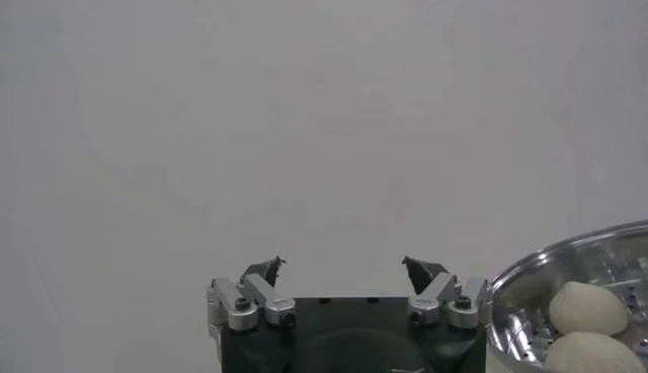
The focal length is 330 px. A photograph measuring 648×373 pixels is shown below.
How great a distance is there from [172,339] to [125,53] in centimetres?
49.6

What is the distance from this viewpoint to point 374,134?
1.981 feet

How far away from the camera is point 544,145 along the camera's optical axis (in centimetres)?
61.8

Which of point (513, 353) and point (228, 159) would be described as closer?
point (513, 353)

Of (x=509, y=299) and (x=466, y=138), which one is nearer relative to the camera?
(x=509, y=299)

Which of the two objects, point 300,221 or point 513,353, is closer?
point 513,353

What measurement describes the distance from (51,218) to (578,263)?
2.667 ft

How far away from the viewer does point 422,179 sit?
60.9cm

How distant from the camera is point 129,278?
0.57 m

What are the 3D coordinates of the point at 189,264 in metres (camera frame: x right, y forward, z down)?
(-0.236, 0.577, 0.132)

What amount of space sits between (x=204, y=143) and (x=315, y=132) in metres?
0.19

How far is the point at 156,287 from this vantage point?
573 mm

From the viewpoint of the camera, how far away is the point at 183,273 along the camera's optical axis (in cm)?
57.6

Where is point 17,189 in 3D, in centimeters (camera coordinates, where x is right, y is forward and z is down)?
(-51.4, 55.0, 0.2)

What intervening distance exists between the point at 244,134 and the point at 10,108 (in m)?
0.38

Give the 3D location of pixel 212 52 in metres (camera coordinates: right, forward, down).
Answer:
(-0.196, 0.571, -0.233)

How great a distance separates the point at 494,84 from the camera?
61.4 cm

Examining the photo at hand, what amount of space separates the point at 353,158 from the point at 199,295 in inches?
14.15

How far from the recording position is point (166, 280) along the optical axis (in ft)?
1.88

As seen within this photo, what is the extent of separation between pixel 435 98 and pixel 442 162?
0.12 m

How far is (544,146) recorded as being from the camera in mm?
618
